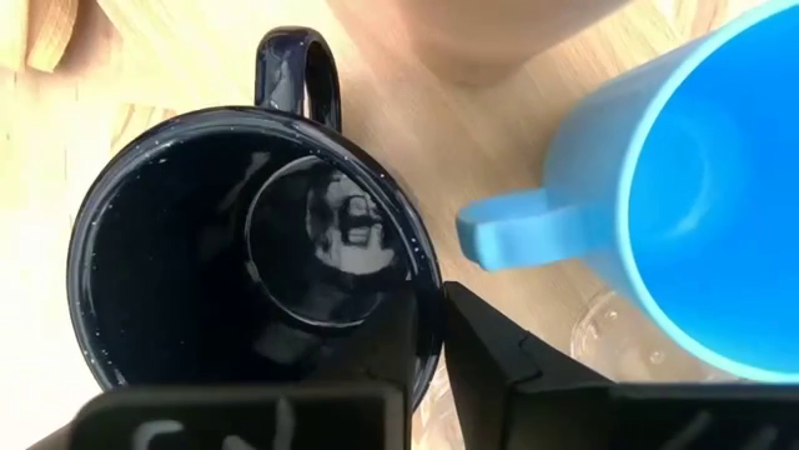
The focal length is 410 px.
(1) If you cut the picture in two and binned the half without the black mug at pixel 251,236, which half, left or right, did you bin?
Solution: right
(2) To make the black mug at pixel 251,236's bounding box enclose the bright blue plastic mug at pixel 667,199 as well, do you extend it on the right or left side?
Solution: right
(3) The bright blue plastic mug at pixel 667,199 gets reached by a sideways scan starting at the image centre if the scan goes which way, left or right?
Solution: right
